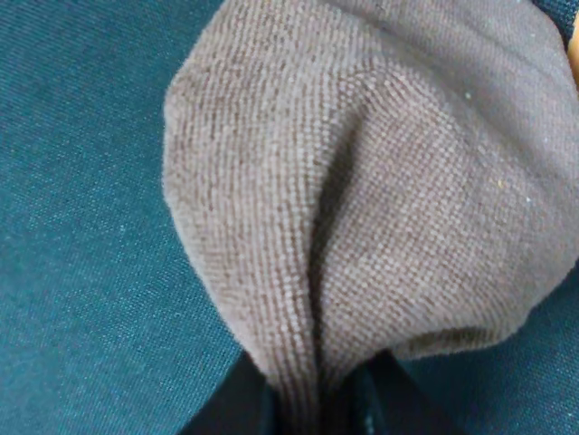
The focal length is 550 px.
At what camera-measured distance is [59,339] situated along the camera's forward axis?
0.293 metres

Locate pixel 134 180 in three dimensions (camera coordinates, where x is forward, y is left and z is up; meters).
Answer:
(0.263, 0.074, 0.016)

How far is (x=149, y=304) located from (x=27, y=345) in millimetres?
78

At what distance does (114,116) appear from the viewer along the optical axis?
257mm

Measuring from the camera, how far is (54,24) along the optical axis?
0.826ft

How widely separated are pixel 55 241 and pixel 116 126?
0.069m

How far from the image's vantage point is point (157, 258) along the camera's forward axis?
270mm

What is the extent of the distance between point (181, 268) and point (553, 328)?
6.70 inches

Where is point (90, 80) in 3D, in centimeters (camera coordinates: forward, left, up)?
(25.5, 9.1, 6.2)

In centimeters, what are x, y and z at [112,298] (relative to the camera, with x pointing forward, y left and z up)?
(28.1, 9.0, -4.3)

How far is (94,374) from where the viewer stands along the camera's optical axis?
29.3cm

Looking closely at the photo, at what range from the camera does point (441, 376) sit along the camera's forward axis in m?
0.254

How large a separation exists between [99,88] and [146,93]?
0.91 inches

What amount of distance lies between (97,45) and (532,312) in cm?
22.5

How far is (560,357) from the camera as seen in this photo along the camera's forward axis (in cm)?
24.2

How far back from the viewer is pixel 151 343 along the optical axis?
0.925ft

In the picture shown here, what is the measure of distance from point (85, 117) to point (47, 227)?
60 millimetres

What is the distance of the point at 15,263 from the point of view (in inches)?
11.30
